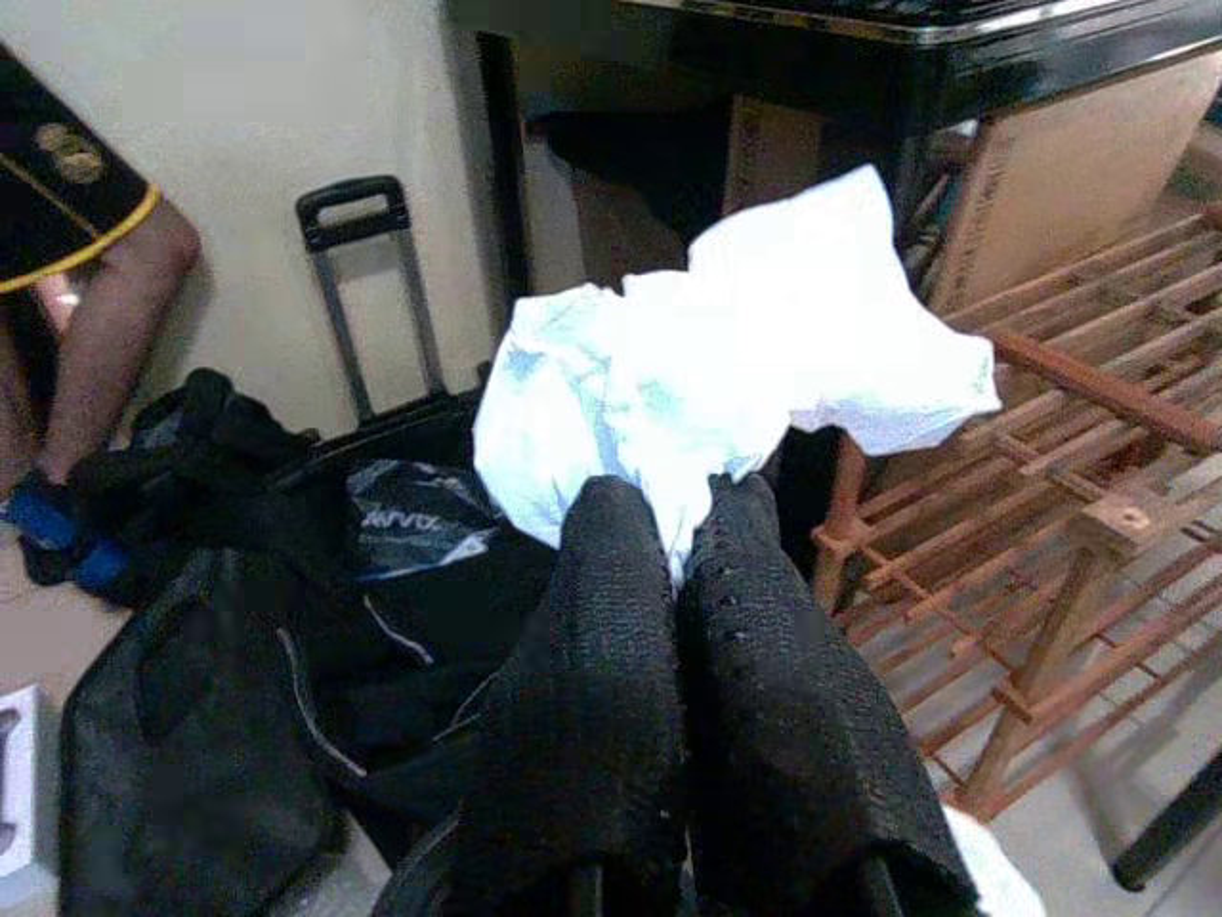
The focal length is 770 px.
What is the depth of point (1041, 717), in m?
0.554
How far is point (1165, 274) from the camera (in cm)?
68.8
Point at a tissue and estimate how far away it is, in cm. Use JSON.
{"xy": [726, 373], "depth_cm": 10.3}
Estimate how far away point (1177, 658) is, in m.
0.836
